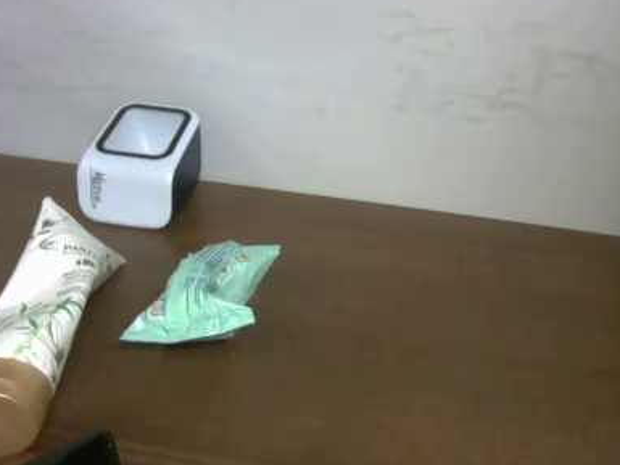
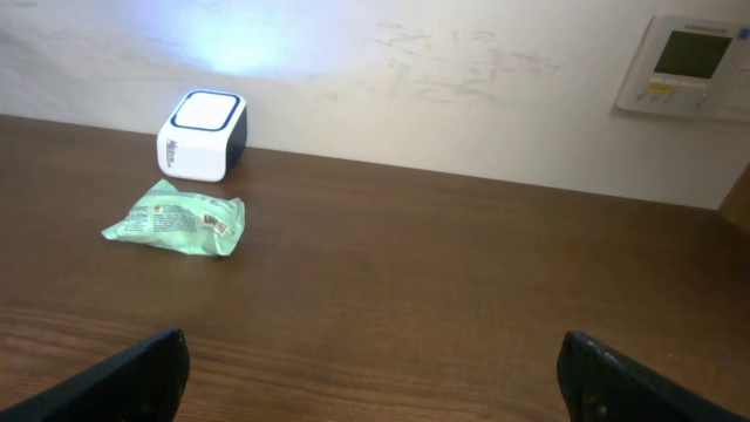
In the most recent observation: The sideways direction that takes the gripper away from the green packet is right.
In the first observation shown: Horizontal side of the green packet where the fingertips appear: right
